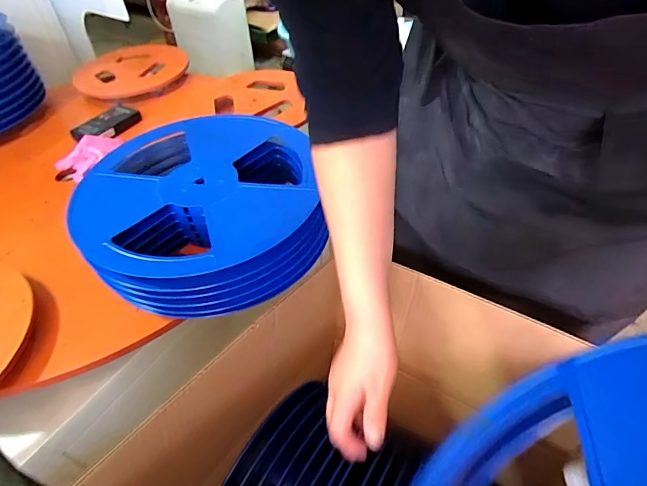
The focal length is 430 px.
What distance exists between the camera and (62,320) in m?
0.534

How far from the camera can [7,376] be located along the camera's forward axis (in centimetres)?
47.0

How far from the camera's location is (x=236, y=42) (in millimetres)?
1723

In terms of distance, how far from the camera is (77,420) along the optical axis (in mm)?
566

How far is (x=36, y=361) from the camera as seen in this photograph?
49.7 centimetres

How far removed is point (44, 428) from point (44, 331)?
0.456 ft

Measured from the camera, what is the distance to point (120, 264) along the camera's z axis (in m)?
0.539

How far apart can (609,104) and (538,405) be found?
0.721ft

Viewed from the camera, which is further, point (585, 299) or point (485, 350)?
point (485, 350)

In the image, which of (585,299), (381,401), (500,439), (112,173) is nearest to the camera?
(500,439)

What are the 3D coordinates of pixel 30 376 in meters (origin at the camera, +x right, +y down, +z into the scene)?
(-0.347, 0.158, 0.491)

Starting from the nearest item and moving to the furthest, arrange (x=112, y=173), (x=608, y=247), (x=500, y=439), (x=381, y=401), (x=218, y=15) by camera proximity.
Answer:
1. (x=500, y=439)
2. (x=381, y=401)
3. (x=608, y=247)
4. (x=112, y=173)
5. (x=218, y=15)

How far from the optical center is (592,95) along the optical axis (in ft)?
0.943

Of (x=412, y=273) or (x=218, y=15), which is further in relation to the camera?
(x=218, y=15)

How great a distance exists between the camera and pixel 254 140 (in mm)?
607

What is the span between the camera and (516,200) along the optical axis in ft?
1.711

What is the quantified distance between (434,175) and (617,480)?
38.8cm

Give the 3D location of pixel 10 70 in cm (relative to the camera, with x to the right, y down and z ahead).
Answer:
(-59.1, -32.6, 78.2)

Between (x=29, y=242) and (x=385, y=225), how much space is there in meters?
0.644

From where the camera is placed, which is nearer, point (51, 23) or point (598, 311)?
point (598, 311)

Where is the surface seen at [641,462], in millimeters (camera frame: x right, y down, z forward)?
(173, 119, 240)

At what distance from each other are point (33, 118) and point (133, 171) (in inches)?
18.56

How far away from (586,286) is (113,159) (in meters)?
0.617
